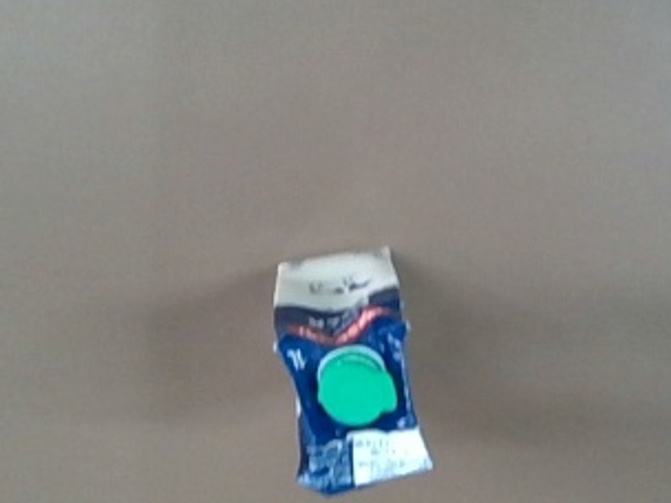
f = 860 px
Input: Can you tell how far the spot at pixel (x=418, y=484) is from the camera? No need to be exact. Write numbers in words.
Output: fifty-nine centimetres
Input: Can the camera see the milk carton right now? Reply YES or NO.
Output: YES
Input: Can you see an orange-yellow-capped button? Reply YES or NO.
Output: NO
